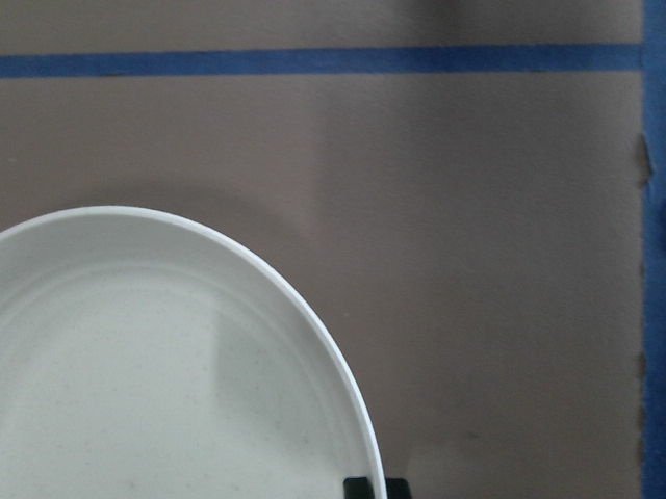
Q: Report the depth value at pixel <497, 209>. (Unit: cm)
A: about 18.0cm
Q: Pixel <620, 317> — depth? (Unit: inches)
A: about 6.8in
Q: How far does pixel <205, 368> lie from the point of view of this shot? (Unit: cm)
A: about 18.9cm
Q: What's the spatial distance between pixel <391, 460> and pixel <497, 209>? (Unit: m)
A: about 0.102m
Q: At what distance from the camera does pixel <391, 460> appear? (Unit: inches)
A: about 7.1in
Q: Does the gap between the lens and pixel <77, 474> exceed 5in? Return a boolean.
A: true
